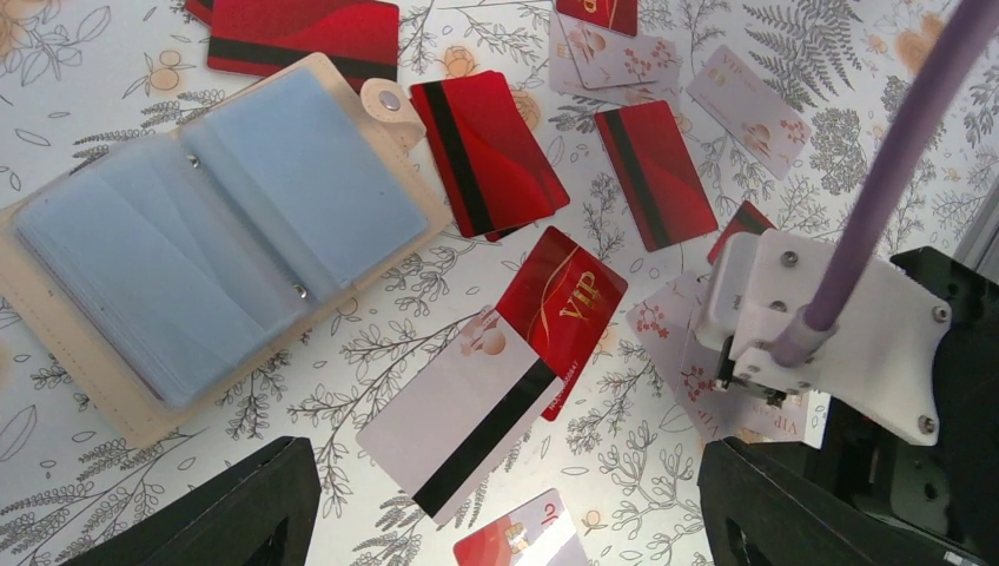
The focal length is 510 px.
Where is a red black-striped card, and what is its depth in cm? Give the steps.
Location: (640, 132)
Edges: (630, 108), (684, 241)
Span in pixels = sqrt((684 - 630)^2 + (241 - 108)^2) = 144 px
True span: about 8.5 cm
Depth = focal length * true span / span in pixels = 510 * 8.5 / 144 = 30.1 cm
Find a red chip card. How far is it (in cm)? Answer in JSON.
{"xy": [747, 221], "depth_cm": 30.7}
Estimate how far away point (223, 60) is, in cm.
23.4
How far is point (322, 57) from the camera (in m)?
0.24
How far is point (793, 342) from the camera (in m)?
0.16
